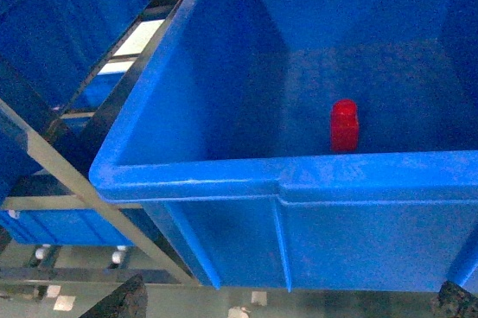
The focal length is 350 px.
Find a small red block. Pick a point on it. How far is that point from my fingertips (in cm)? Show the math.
Where the fingertips would meet: at (290, 288), depth: about 10.1 cm
Small red block: at (344, 121), depth: about 37.9 cm
Forward = object depth - fingertip depth = 37.9 - 10.1 = 27.8 cm
Right of the fingertips: about 8.4 cm
Down from the fingertips: about -12.0 cm
Straight-line distance = sqrt(forward^2 + right^2 + down^2) = sqrt(27.8^2 + 8.4^2 + (-12.0)^2) = 31.4 cm
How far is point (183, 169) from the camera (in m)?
0.20
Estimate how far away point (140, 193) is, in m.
0.20
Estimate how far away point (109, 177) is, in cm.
20.4
